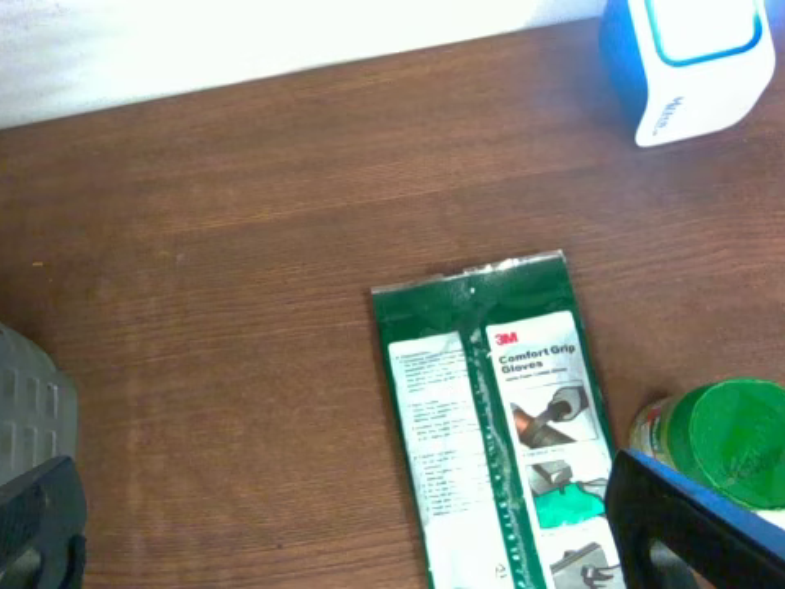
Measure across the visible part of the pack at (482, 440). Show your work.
True size: about 13.4 cm
Edge pixels: (406, 457), (606, 415)
Size in pixels = sqrt((606 - 406)^2 + (457 - 415)^2) = 204 px
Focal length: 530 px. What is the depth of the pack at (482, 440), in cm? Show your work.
Depth = focal length * true size / size in pixels = 530 * 13.4 / 204 = 34.8 cm
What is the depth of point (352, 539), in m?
0.351
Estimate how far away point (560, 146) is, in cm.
43.4
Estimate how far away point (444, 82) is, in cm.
46.8
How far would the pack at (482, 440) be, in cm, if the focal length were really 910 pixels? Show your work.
Depth = focal length * true size / size in pixels = 910 * 13.4 / 204 = 59.8 cm
